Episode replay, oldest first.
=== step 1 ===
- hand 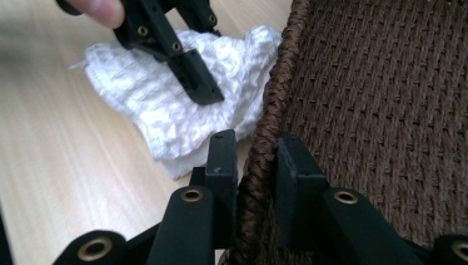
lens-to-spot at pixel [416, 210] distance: 0.183 m.
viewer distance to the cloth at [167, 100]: 0.186 m.
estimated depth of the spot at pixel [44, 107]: 0.235 m.
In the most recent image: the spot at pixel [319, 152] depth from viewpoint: 0.202 m.
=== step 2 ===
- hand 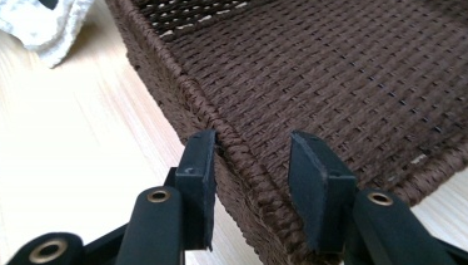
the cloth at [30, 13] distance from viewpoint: 0.275 m.
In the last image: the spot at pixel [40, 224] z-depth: 0.201 m.
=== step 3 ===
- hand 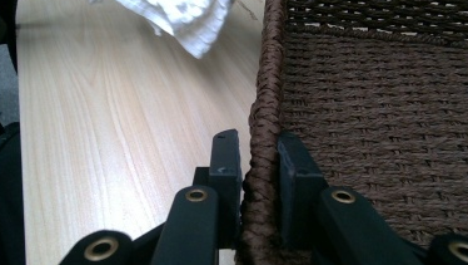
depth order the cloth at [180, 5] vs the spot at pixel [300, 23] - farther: The spot at pixel [300, 23].
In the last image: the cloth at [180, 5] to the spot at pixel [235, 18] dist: 0.137 m.
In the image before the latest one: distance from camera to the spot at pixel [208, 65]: 0.251 m.
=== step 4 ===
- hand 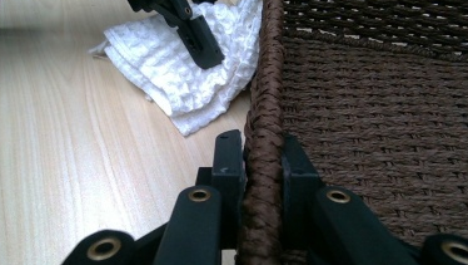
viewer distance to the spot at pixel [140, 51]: 0.216 m.
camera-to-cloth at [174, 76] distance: 0.219 m.
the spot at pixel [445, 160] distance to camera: 0.215 m.
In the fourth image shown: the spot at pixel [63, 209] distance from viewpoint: 0.178 m.
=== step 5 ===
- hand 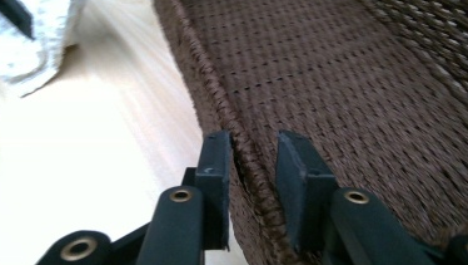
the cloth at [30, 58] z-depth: 0.261 m.
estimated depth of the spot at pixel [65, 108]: 0.259 m.
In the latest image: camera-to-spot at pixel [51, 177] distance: 0.219 m.
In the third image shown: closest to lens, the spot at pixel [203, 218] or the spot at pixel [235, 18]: The spot at pixel [203, 218].
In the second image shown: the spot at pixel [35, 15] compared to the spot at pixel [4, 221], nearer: The spot at pixel [4, 221].
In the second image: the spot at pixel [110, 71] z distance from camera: 0.283 m.
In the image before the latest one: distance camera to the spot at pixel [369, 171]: 0.204 m.
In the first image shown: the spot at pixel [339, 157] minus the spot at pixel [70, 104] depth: -0.038 m.
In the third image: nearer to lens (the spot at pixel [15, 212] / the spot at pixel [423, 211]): The spot at pixel [423, 211].
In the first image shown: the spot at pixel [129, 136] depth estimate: 0.225 m.
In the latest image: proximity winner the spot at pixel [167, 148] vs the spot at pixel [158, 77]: The spot at pixel [167, 148].
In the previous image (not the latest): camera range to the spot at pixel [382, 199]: 0.193 m.
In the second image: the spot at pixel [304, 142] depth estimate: 0.090 m.
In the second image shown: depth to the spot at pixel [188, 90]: 0.124 m.
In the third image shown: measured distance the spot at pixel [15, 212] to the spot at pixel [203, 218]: 0.286 m.
